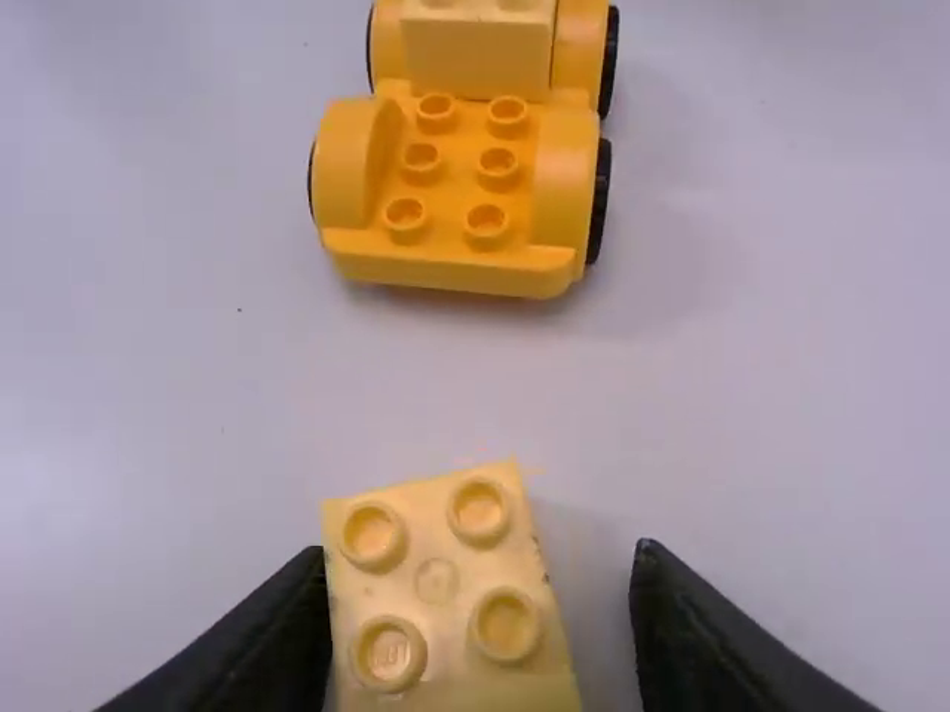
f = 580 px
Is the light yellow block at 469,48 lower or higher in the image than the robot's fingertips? Higher.
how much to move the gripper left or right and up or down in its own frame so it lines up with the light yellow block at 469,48 Left: 2 millimeters, up: 79 millimeters.
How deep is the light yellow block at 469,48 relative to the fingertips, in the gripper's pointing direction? Approximately 69 millimeters.
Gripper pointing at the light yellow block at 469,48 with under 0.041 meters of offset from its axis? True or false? False
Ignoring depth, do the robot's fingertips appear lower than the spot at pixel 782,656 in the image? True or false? False.
